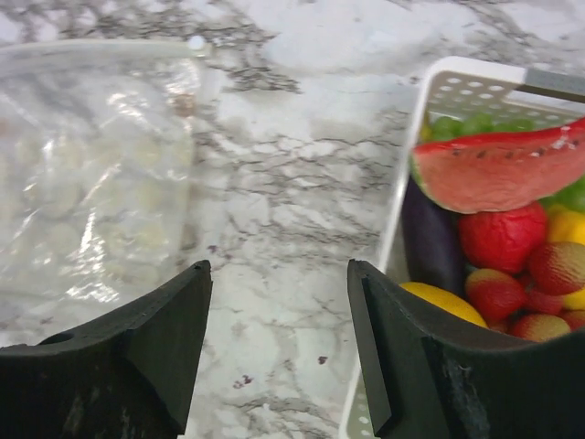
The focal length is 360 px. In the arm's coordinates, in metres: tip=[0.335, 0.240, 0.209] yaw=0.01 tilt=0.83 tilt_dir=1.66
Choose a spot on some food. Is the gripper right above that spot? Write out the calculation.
Food: pixel (498, 240)
Where the gripper would land: (310, 234)
Error right in the image ≈ 0.145 m
Error up in the image ≈ -0.001 m
Image right, in the arm's axes = (cos(yaw), sin(yaw)) = (cos(0.01), sin(0.01)) = (1.000, 0.010)
Image up, in the arm's axes = (-sin(yaw), cos(yaw)) = (-0.010, 1.000)
Move = error right × image right + error up × image up = 0.145 × (1.000, 0.010) + (-0.001) × (-0.010, 1.000) = (0.145, 0.000) m
Target = tip + move = (0.335, 0.240) + (0.145, 0.000) = (0.480, 0.240) m
Length of the move = √(0.145² + 0.000²) = 0.145 m
Lined up (within 0.02 m)? 0.145 ≥ 0.02, so no
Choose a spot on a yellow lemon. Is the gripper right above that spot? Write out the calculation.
Yellow lemon: pixel (443, 299)
Where the gripper would land: (310, 234)
Error right in the image ≈ 0.098 m
Error up in the image ≈ -0.040 m
Image right, in the arm's axes = (cos(yaw), sin(yaw)) = (cos(0.01), sin(0.01)) = (1.000, 0.010)
Image up, in the arm's axes = (-sin(yaw), cos(yaw)) = (-0.010, 1.000)
Move = error right × image right + error up × image up = 0.098 × (1.000, 0.010) + (-0.040) × (-0.010, 1.000) = (0.098, -0.039) m
Target = tip + move = (0.335, 0.240) + (0.098, -0.039) = (0.433, 0.201) m
Length of the move = √(0.098² + (-0.039)²) = 0.105 m
Lined up (within 0.02 m)? 0.105 ≥ 0.02, so no
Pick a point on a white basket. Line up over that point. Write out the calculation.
White basket: pixel (460, 87)
Where the gripper would land: (310, 234)
Error right in the image ≈ 0.117 m
Error up in the image ≈ 0.112 m
Image right, in the arm's axes = (cos(yaw), sin(yaw)) = (cos(0.01), sin(0.01)) = (1.000, 0.010)
Image up, in the arm's axes = (-sin(yaw), cos(yaw)) = (-0.010, 1.000)
Move = error right × image right + error up × image up = 0.117 × (1.000, 0.010) + 0.112 × (-0.010, 1.000) = (0.116, 0.113) m
Target = tip + move = (0.335, 0.240) + (0.116, 0.113) = (0.451, 0.353) m
Length of the move = √(0.116² + 0.113²) = 0.162 m
Already lined up (within 0.02 m)? 0.162 ≥ 0.02, so no
